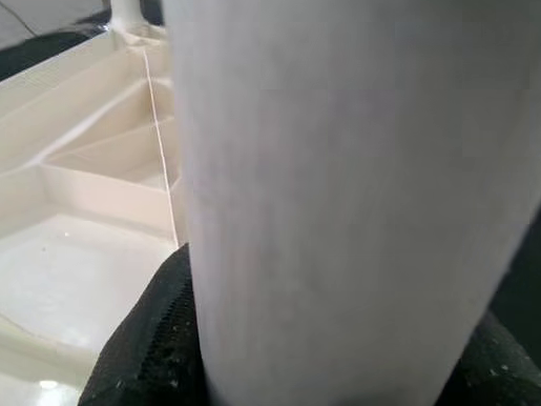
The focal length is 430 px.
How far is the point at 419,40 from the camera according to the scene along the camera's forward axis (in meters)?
0.040

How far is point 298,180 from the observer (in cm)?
4.8

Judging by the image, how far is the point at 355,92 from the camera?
43 millimetres

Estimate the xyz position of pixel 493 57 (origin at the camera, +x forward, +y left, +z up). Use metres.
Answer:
(0.041, -0.021, 0.014)

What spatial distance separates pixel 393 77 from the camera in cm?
4.2

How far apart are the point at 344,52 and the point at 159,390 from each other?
47 mm

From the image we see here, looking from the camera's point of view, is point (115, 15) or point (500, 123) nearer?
point (500, 123)

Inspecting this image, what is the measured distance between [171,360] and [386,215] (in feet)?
0.114

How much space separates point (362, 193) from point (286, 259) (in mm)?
13

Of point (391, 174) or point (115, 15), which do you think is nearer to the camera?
point (391, 174)

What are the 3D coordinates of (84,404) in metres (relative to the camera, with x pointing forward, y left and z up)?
(0.056, 0.025, -0.027)

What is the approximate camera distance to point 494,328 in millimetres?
65

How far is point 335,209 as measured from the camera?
1.94 inches

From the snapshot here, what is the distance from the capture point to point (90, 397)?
0.056 m

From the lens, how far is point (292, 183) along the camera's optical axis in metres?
0.049

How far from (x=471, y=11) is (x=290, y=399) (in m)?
0.048

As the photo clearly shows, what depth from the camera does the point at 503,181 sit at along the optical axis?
49 mm

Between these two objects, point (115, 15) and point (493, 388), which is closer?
point (493, 388)

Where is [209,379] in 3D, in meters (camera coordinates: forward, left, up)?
(0.060, 0.009, -0.025)

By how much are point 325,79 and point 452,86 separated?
1.3cm
